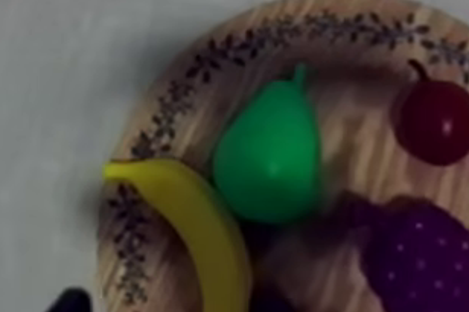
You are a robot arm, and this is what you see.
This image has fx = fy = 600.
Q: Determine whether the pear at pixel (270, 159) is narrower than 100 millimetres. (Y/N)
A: Y
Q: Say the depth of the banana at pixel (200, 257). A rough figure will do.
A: The banana at pixel (200, 257) lies at roughly 341 millimetres from the camera.
